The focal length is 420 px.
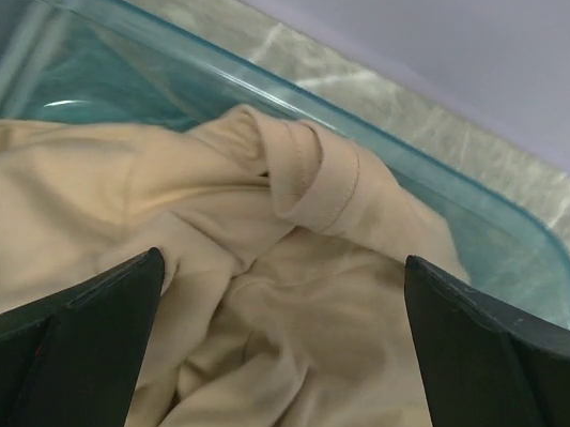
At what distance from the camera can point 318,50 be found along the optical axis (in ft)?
0.876

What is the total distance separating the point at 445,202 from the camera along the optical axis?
7.44 inches

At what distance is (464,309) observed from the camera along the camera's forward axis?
9.3 cm

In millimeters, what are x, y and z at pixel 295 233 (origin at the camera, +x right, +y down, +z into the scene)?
(5, 9, 192)

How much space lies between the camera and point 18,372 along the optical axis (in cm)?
7.6

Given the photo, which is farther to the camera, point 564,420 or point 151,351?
point 151,351

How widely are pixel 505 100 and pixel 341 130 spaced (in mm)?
152

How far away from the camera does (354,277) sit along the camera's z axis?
7.51 inches

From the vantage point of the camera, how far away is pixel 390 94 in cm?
27.0

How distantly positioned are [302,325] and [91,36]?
200mm

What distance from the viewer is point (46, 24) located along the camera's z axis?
9.65 inches

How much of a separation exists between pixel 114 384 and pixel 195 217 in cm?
8.0

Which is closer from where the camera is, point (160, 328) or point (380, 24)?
point (160, 328)

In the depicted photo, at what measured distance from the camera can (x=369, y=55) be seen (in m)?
0.268

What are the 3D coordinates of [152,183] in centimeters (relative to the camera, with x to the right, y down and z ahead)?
(-5.7, -1.3, 18.3)

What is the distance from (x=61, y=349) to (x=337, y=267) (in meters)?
0.125

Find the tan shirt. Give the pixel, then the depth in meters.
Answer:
(280, 318), 0.181 meters
